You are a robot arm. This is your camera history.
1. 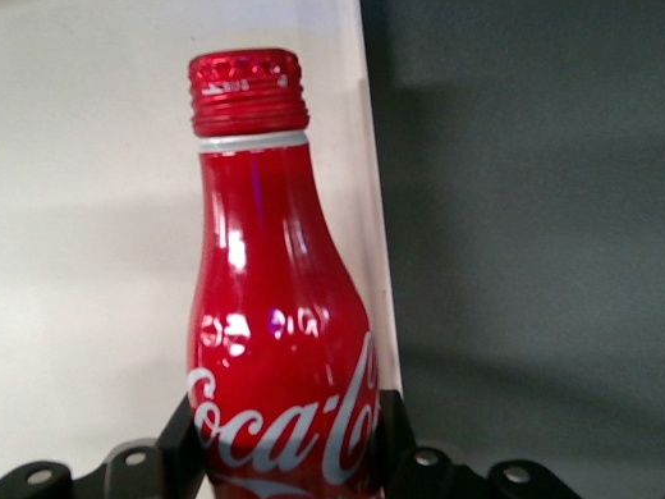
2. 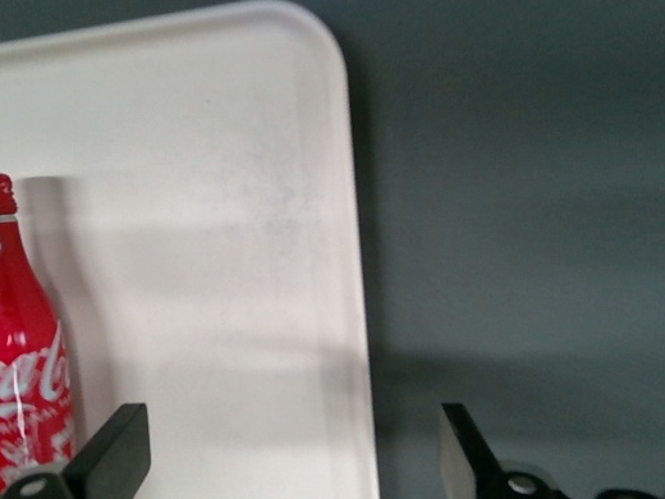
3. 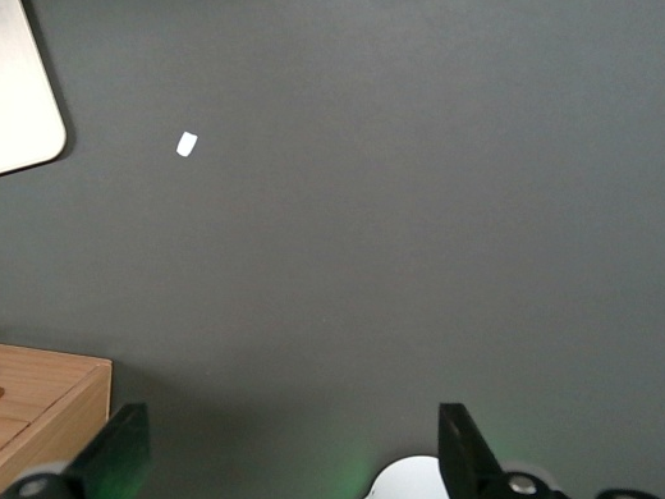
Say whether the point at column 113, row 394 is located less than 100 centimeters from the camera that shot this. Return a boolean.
true

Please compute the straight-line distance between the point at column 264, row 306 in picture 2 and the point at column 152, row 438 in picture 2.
I'd say 9.3 centimeters.

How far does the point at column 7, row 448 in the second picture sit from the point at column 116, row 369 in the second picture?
Estimated: 5.6 centimeters.

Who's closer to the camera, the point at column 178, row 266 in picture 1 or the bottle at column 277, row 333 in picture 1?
The bottle at column 277, row 333 in picture 1 is closer.

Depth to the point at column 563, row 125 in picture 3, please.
Depth: 59.9 centimeters.

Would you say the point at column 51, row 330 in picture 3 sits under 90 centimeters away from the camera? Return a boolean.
true

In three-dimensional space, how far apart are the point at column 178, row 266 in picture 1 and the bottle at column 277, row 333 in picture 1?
Estimated: 10.4 centimeters.

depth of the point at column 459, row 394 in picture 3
Close to 66.7 centimeters.

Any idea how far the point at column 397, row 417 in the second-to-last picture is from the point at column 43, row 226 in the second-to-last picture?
Close to 20.2 centimeters.

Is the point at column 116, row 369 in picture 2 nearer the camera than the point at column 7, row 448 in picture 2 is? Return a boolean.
false

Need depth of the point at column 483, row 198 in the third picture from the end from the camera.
Its depth is about 17.3 centimeters.

